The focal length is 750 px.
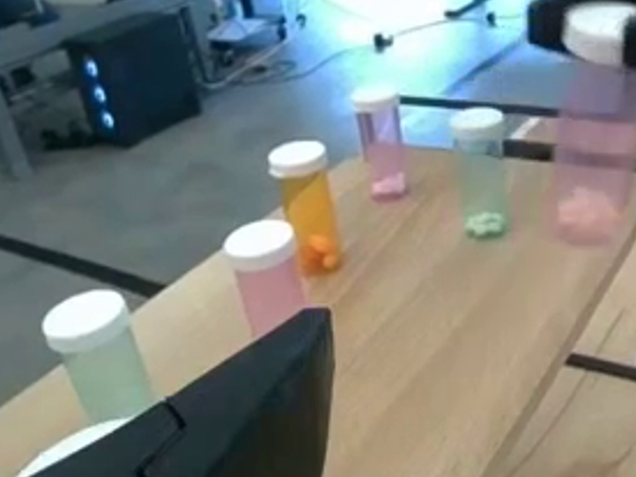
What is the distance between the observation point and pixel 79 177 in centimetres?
313.4

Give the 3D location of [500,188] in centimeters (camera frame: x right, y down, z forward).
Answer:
(9.5, -2.6, 37.6)

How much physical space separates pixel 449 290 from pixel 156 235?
2.32 metres

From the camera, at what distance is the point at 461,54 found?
3666 millimetres

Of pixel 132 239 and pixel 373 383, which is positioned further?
pixel 132 239

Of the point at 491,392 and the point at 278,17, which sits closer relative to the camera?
the point at 491,392

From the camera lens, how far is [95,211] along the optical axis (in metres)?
2.82

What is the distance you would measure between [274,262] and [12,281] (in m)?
2.39

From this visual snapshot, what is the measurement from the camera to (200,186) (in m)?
2.86

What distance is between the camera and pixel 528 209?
15.34 inches

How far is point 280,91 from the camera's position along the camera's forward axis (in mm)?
3618

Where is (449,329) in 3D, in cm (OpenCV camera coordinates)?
(5.7, 3.9, 31.8)

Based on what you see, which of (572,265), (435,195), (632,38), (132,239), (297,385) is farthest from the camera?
(132,239)

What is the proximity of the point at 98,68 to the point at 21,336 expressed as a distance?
1.32 metres

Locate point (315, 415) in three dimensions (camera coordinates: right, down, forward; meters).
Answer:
(0.000, 0.022, 0.095)

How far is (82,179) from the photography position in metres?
3.11

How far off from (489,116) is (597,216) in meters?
0.17

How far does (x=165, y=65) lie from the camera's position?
3.32 metres

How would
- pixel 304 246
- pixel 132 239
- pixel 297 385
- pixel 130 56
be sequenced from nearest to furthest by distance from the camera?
pixel 297 385 < pixel 304 246 < pixel 132 239 < pixel 130 56

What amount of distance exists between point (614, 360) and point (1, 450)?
36.9 cm

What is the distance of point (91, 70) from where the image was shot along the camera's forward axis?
3.15 m

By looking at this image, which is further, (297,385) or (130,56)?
(130,56)

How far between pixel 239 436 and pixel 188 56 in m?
3.46
